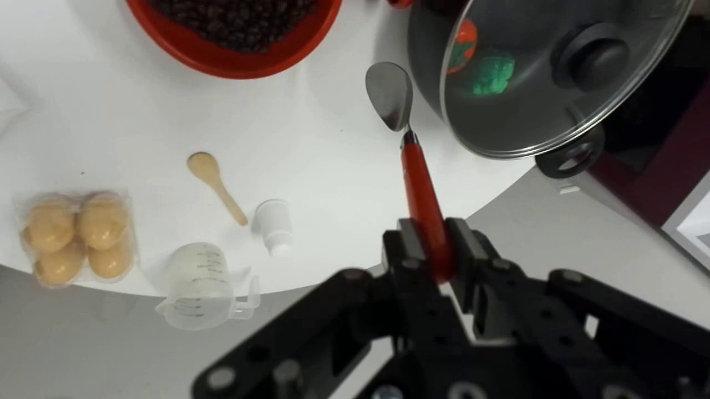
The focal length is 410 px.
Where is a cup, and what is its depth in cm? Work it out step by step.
Position in the image: (201, 303)
Edges: (201, 329), (222, 252)
Apparent size = sqrt((222 - 201)^2 + (329 - 252)^2) = 80 px
Physical size: about 10.0 cm
Distance = focal length * physical size / apparent size = 410 * 10.0 / 80 = 51.2 cm
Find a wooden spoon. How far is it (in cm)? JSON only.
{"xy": [203, 165], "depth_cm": 45.2}
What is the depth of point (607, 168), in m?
1.184
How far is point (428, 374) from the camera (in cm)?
7.8
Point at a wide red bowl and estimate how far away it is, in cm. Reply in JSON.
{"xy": [228, 64], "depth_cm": 33.5}
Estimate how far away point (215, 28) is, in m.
0.332
